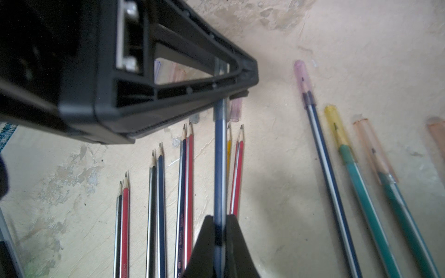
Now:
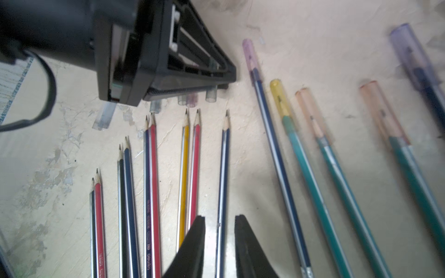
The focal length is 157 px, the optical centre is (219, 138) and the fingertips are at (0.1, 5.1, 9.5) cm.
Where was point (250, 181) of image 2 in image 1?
[297, 209]
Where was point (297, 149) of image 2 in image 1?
[356, 182]
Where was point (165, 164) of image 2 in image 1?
[201, 177]
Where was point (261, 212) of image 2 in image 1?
[310, 245]
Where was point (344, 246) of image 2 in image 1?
out of view
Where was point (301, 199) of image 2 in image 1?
[358, 236]
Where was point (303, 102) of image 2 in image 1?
[364, 133]
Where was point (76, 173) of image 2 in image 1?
[102, 173]
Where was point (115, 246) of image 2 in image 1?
[140, 258]
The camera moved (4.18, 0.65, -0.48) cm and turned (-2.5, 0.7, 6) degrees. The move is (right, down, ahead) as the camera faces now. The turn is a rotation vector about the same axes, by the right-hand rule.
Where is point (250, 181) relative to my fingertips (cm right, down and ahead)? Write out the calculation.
In image 1: (297, 209)
Lens distortion: small
Without the rotation = (297, 209) rotated by (2.5, -0.7, -6) degrees = (300, 192)
Shift in x = 300 - 250 = 50 px
Pixels from centre = 300 - 219 = 81 px
Depth = (focal length * move right - pixels from centre * move ahead) / shift = (157 * 4.18 - 81 * (-0.48)) / 50 = (656.26 - (-38.88)) / 50 = 695.14 / 50 = 13.9 cm
Right of the camera: about 2.7 cm
Down from the camera: about 3.6 cm
From the fingertips = (right, down, depth) - fingertips = (2.7, 3.6, 13.9) - (0.1, 5.1, 9.5) = (2.6, -1.5, 4.4) cm
Between the fingers? no
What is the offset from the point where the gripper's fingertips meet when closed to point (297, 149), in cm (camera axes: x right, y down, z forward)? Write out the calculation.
In image 1: (356, 182)
Lens distortion: small
Without the rotation = (356, 182) rotated by (2.5, -0.7, -6) degrees = (355, 160)
Shift in x = 355 - 297 = 58 px
Pixels from centre = 355 - 219 = 136 px
Depth = (focal length * move right - pixels from centre * move ahead) / shift = (157 * 4.18 - 136 * (-0.48)) / 58 = (656.26 - (-65.28)) / 58 = 721.54 / 58 = 12.4 cm
Right of the camera = (x - centre x) * depth / focal length = (297 - 219) * 12.4 / 157 = 6.2 cm
Down from the camera = (y - centre y) * depth / focal length = (149 - 138) * 12.4 / 157 = 0.9 cm
From the fingertips = (right, down, depth) - fingertips = (6.2, 0.9, 12.4) - (0.1, 5.1, 9.5) = (6.1, -4.2, 2.9) cm
Between the fingers? no
